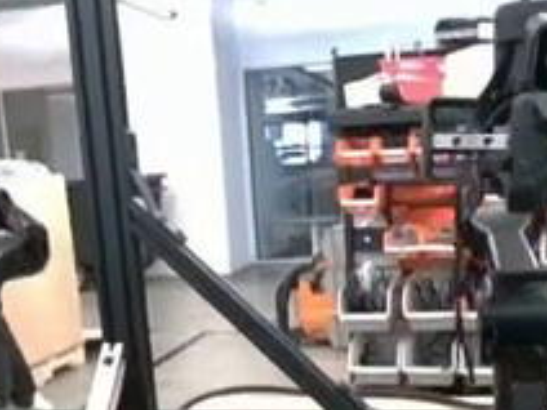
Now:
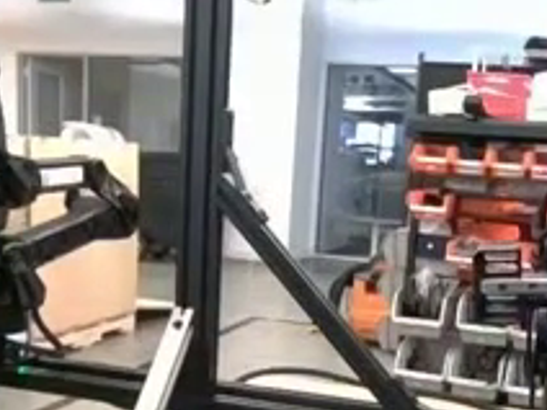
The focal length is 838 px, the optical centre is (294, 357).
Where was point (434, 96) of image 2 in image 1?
[351, 89]
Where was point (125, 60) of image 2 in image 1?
[40, 92]
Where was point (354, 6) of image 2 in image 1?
[262, 10]
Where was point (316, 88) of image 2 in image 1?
[235, 96]
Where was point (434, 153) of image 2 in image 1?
[358, 146]
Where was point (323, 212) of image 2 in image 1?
[260, 218]
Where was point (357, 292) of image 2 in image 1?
[303, 294]
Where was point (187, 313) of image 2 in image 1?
[116, 348]
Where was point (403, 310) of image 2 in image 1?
[349, 307]
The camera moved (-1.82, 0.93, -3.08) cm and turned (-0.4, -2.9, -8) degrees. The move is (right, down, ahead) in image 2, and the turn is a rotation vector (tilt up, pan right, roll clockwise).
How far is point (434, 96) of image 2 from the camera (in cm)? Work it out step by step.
Match in image 1: (351, 89)
Lens distortion: small
Without the rotation = (351, 89) rotated by (0.4, 2.9, 8) degrees = (431, 95)
Disparity in x = 431 - 434 = -3 px, too small to triangulate
Estimated depth ≈ 228.1 cm
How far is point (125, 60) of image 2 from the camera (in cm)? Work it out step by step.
Match in image 1: (40, 92)
Lens distortion: small
Without the rotation = (40, 92) rotated by (0.4, 2.9, 8) degrees = (124, 59)
Disparity in x = 124 - 125 = -1 px, too small to triangulate
Estimated depth ≈ 489.2 cm
